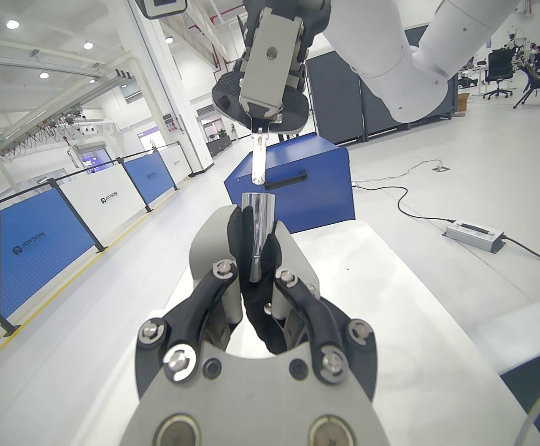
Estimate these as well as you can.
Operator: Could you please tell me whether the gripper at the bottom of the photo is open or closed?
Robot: Closed around a shiny object.
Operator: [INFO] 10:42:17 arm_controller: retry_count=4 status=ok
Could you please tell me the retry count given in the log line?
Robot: The retry count in the log line is 4.
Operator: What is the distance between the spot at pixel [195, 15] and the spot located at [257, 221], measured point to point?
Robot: Around 6.92 meters.
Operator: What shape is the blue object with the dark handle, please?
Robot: It is shaped like a rectangular box.
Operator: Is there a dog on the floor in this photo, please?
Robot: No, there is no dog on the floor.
